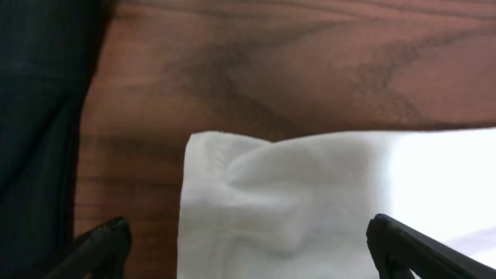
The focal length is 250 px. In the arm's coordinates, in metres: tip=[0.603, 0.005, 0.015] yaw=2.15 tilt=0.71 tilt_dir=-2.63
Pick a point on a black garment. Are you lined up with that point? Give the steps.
Black garment: pixel (49, 27)
Spot straight below the gripper: (245, 224)
Gap right in the image ~ -0.092 m
Gap up in the image ~ 0.086 m
Image right, in the arm's axes = (cos(yaw), sin(yaw)) = (cos(2.15), sin(2.15)) = (-0.547, 0.837)
Image up, in the arm's axes = (-sin(yaw), cos(yaw)) = (-0.837, -0.547)
Move = gap right * image right + gap up * image up = -0.092 * (-0.547, 0.837) + 0.086 * (-0.837, -0.547) = (-0.022, -0.124) m
Target = tip + move = (0.603, 0.005) + (-0.022, -0.124) = (0.581, -0.119) m
Length of the move = sqrt((-0.022)**2 + (-0.124)**2) = 0.126 m
Lined up (within 0.02 m)? 0.126 >= 0.02, so no
